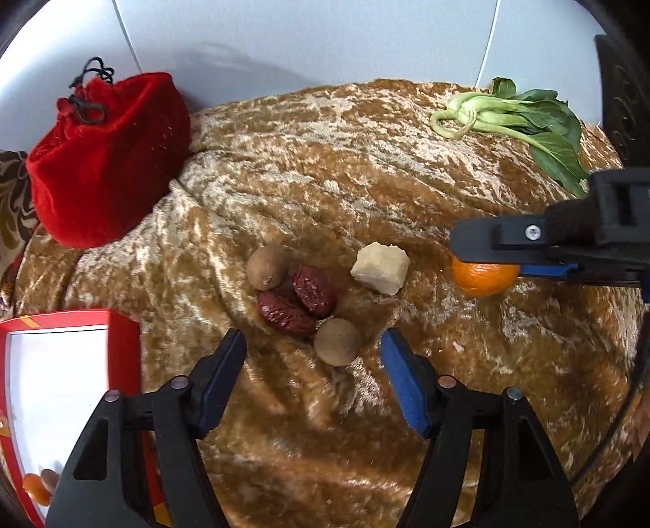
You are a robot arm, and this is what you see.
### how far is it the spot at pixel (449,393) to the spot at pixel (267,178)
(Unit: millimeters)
Roughly 152 mm.

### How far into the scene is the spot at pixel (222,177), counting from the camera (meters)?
Roughly 0.161 m.

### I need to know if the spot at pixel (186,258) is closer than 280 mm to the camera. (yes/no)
Yes.

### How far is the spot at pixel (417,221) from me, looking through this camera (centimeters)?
Roughly 14.1 cm.

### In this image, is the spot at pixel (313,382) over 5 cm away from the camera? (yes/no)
Yes.

